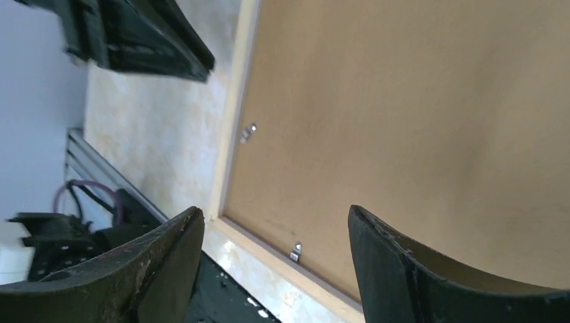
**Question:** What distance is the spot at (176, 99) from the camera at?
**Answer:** 38.1 cm

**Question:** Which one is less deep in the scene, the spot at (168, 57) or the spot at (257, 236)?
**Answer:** The spot at (168, 57)

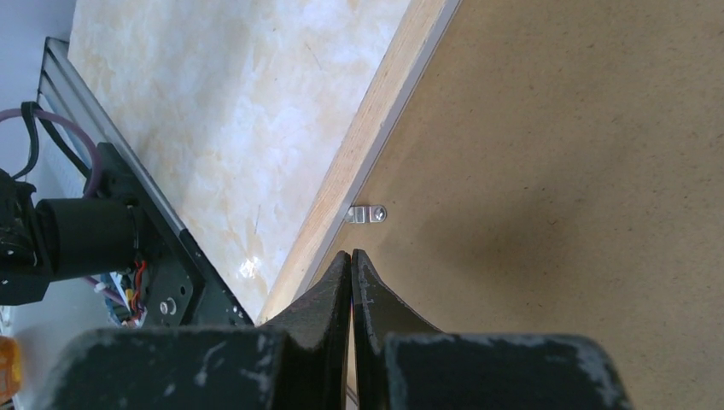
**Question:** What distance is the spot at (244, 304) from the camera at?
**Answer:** 24.6 cm

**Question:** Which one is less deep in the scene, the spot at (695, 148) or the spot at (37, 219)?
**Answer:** The spot at (695, 148)

